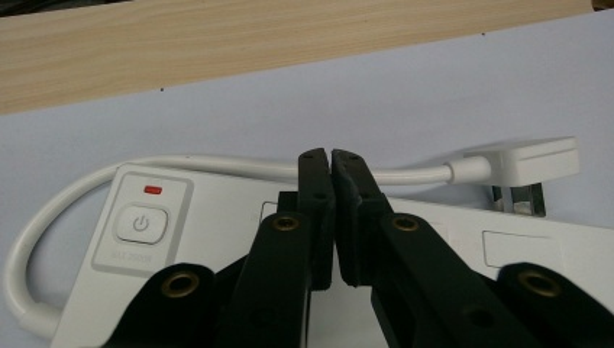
Would you say the small red light at column 152, row 190 lies more than 5.2 centimeters from where the camera is?
(A) Yes
(B) No
Answer: A
Tell me if the surface at column 135, row 109 is farther away than the white plug at column 532, row 164.
(A) Yes
(B) No
Answer: A
Can you tell how far the round power button at column 141, row 222 is from the camera?
(A) 19.6 centimeters
(B) 11.6 centimeters
(C) 6.9 centimeters
(D) 33.1 centimeters
Answer: B
How far away does the power strip at column 217, row 218 sit from the point where this was shot?
(A) 12.1 centimeters
(B) 18.3 centimeters
Answer: A
Distance of the surface at column 149, row 57 from camera < 10 centimeters?
(A) No
(B) Yes
Answer: A
Would you say the surface at column 93, row 180 is behind the surface at column 332, row 86, depth-wise, from the camera's view?
(A) Yes
(B) No
Answer: B
How far away from the viewer does the surface at column 34, row 164 sit?
(A) 15.1 centimeters
(B) 6.6 centimeters
(C) 4.3 centimeters
(D) 10.0 centimeters
Answer: A
Tell me the distance from the viewpoint to the surface at column 400, row 305.
(A) 6.8 centimeters
(B) 14.8 centimeters
Answer: A
